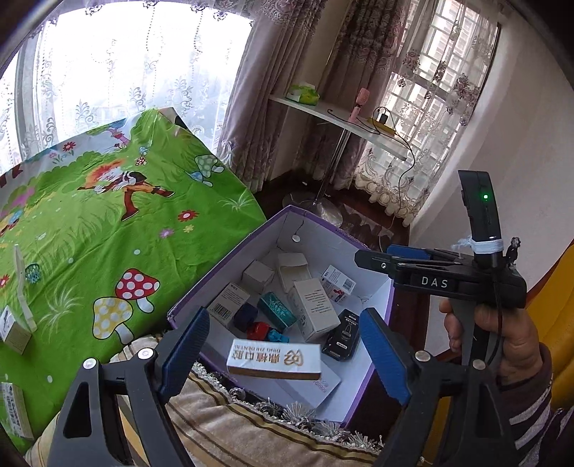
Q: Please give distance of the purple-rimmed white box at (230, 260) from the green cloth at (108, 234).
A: About 0.212 m
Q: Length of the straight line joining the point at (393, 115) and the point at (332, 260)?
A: About 1.396 m
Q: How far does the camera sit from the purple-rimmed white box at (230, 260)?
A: About 0.311 m
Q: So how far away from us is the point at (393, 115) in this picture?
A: About 1.209 m
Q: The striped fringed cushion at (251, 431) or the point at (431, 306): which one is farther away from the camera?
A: The point at (431, 306)
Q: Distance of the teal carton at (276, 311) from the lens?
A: About 0.352 m
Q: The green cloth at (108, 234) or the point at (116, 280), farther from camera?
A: The green cloth at (108, 234)
